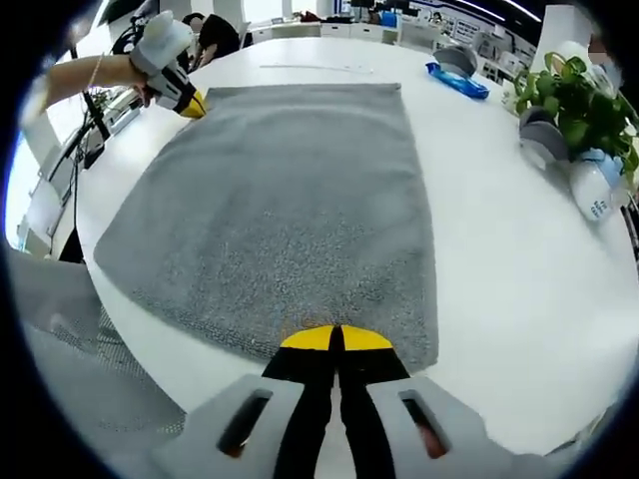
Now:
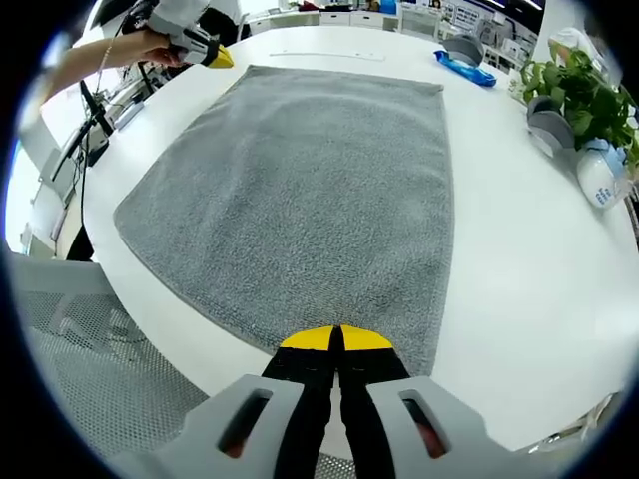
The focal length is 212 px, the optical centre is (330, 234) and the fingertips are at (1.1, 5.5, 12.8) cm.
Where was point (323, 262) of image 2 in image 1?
[311, 267]
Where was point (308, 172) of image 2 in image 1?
[285, 182]
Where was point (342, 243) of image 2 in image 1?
[327, 246]
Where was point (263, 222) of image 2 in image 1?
[246, 237]
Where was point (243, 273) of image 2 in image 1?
[233, 291]
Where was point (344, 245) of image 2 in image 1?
[329, 248]
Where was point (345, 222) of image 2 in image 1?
[326, 225]
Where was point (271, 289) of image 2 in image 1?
[264, 302]
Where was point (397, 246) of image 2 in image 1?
[380, 241]
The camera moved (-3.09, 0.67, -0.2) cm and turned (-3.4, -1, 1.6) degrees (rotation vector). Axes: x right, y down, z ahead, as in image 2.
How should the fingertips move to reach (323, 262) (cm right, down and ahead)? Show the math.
Match in image 1: (311, 267)
Lens distortion: small
Corrected for the turn = (311, 267) rotated by (3.4, 1, -1.6) degrees = (316, 255)
Parallax in x = 316 - 323 = -7 px, too small to triangulate
Depth by eye ≈ 14.0 cm
Right of the camera = (x - centre x) × depth / focal length = (323 - 330) × 14.0 / 212 = -0.5 cm
Down from the camera = (y - centre y) × depth / focal length = (262 - 234) × 14.0 / 212 = 1.8 cm
From the fingertips = (right, down, depth) - fingertips = (-0.5, 1.8, 14.0) - (1.1, 5.5, 12.8) = (-1.6, -3.7, 1.2) cm
Between the fingers? no
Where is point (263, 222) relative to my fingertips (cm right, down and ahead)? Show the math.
Match in image 1: (246, 237)
Lens distortion: too large to triangulate
Depth by eye ≈ 15.6 cm
Right of the camera ≈ -5.1 cm
Down from the camera ≈ -0.9 cm
From the fingertips = (right, down, depth) - fingertips = (-5.1, -0.9, 15.6) - (1.1, 5.5, 12.8) = (-6.2, -6.4, 2.8) cm
Between the fingers? no
